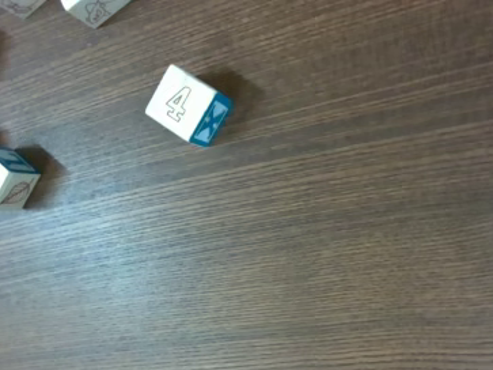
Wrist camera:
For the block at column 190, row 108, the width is 0.04 m.
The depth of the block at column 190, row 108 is 0.23 m.
